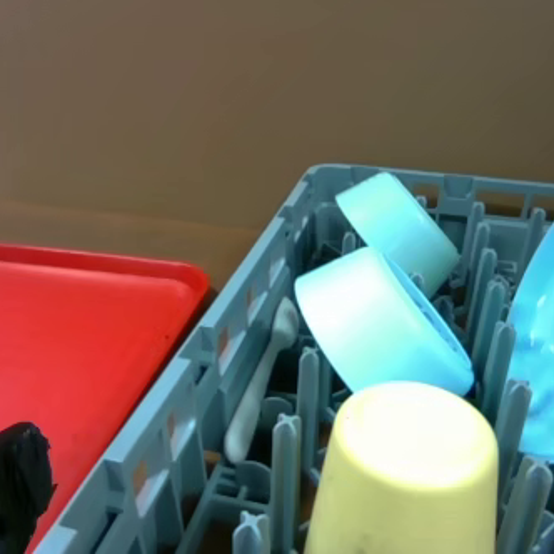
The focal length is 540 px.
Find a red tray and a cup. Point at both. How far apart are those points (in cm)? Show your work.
Red tray: pixel (0, 336), depth ≈ 44.0 cm
Cup: pixel (394, 226), depth ≈ 40.3 cm
Gap in the image plane ≈ 32.7 cm
Depth gap = 44.0 - 40.3 = 3.7 cm
Distance = √(gap in the image plane² + depth gap²) = √(32.7² + 3.7²) = 32.9 cm
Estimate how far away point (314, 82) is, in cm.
57.8
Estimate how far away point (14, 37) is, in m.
0.63
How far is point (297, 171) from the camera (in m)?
0.62
